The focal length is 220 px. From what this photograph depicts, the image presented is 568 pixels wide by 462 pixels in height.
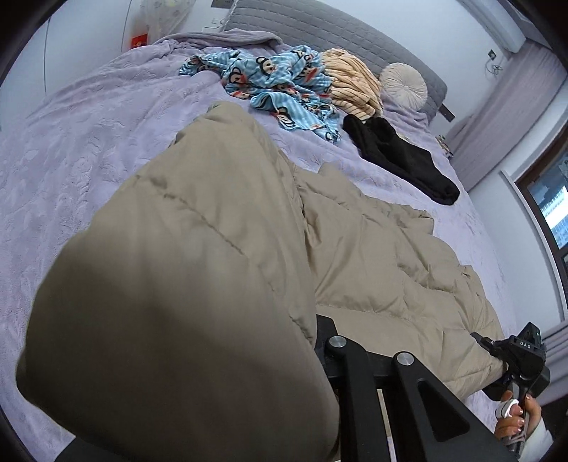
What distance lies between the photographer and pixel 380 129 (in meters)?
0.53

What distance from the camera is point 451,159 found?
4.789 ft

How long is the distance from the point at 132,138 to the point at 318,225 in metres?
0.32

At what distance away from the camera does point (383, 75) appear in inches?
38.82

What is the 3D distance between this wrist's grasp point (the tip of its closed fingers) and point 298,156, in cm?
30.3

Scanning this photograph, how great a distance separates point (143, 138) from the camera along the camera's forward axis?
0.27 meters

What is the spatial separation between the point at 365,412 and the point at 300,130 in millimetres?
469

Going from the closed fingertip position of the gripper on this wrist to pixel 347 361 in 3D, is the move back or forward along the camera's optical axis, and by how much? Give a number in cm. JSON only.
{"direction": "back", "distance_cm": 7.0}

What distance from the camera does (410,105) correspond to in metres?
1.05

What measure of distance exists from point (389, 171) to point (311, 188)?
0.38 meters

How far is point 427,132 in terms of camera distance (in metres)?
1.03

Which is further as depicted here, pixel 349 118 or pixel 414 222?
pixel 349 118

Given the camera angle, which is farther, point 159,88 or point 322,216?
point 159,88

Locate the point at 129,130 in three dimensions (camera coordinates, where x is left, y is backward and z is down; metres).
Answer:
(0.260, -0.259, -0.186)

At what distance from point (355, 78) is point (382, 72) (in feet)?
2.02

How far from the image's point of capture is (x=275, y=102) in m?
0.40

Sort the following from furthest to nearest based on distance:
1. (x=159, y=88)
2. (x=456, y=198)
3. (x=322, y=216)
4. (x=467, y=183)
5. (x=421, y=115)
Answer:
1. (x=467, y=183)
2. (x=421, y=115)
3. (x=456, y=198)
4. (x=159, y=88)
5. (x=322, y=216)

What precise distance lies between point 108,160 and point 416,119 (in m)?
1.54

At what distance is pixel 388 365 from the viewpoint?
63 millimetres

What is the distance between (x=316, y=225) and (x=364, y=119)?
745 millimetres

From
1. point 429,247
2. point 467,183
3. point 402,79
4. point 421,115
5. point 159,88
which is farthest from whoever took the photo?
point 467,183

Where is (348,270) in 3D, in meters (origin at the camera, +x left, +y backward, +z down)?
(-0.054, -0.183, 0.024)

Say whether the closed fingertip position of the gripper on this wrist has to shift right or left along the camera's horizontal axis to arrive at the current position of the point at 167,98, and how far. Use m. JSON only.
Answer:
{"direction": "left", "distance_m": 0.249}

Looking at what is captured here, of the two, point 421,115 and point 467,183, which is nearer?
point 421,115

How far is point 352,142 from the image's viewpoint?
543mm

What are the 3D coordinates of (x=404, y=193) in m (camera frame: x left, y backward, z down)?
(-0.299, -0.482, -0.123)

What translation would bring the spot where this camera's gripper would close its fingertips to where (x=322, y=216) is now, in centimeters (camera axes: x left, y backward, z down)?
(-3.5, -7.1, -5.9)
